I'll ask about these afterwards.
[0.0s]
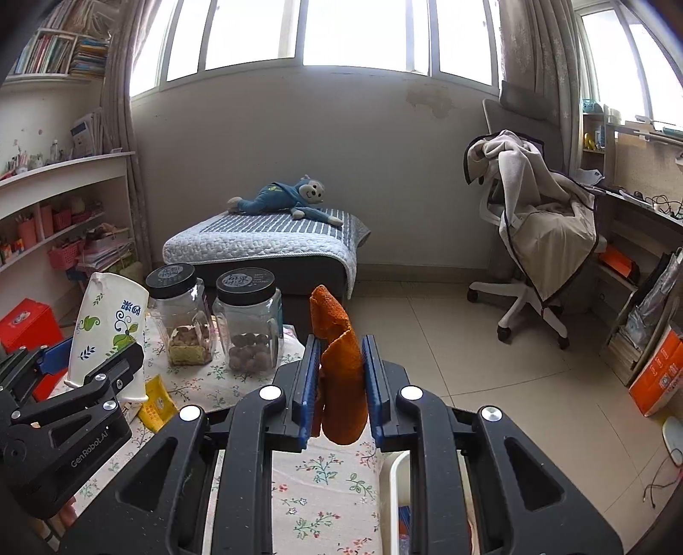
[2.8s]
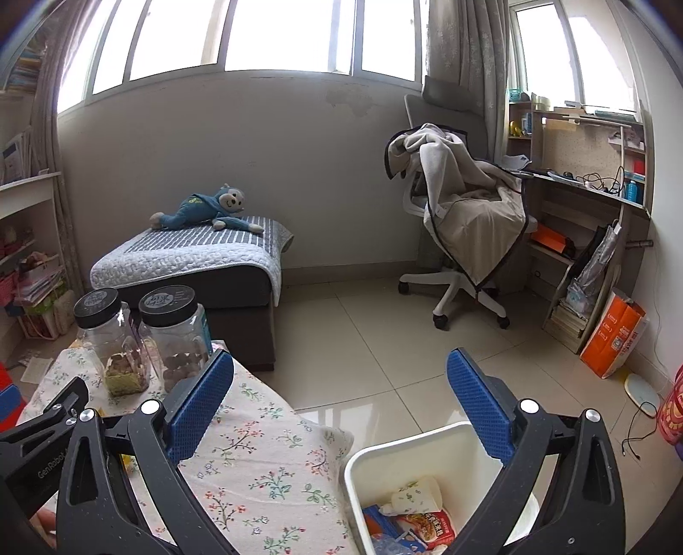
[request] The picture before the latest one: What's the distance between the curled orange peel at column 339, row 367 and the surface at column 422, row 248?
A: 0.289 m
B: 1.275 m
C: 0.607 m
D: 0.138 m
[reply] B
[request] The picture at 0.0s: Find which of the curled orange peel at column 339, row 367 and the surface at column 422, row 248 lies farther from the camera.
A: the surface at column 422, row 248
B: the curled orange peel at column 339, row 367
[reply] A
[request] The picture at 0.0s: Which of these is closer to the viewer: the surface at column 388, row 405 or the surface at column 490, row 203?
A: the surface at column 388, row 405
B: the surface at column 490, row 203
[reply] A
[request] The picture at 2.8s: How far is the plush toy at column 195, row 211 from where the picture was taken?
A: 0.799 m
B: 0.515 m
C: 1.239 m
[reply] A
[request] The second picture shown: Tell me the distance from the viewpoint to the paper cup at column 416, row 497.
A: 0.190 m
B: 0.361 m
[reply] B
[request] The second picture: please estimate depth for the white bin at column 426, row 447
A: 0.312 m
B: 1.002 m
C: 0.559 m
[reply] A
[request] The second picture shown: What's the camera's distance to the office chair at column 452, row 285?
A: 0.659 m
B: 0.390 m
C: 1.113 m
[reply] C
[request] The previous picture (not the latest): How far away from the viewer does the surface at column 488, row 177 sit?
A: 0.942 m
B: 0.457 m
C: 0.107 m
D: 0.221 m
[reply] A
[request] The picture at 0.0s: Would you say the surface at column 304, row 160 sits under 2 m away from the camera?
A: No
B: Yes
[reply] B
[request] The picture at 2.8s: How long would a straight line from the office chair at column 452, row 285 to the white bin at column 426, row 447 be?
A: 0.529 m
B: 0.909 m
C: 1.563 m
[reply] B
